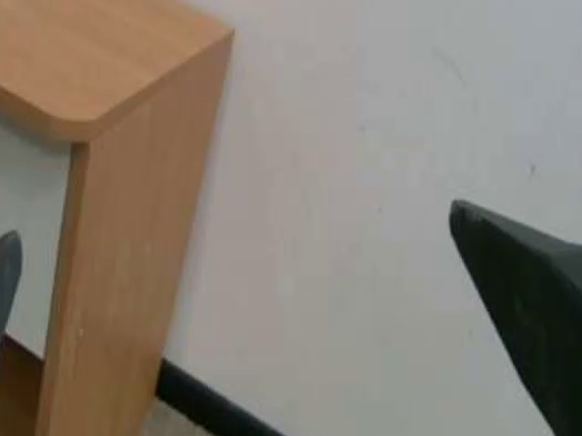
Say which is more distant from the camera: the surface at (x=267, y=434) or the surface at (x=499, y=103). The surface at (x=267, y=434)
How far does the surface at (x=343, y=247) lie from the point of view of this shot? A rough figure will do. 72 cm
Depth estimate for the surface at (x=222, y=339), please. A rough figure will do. 81 cm
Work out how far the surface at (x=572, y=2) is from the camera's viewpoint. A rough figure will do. 59 cm
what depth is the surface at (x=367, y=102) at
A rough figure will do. 66 cm
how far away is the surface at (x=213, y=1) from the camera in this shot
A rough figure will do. 66 cm
